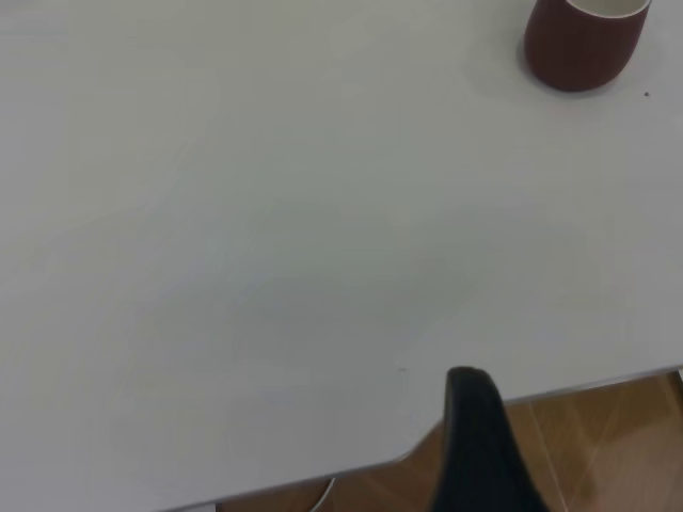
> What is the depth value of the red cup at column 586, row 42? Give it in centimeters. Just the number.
53.9
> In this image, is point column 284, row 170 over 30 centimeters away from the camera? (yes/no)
yes
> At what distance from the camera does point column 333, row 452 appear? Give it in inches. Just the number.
18.2
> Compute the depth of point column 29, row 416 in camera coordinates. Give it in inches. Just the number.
18.6
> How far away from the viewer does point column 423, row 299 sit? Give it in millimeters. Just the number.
512
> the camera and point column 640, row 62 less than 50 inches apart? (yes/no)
yes
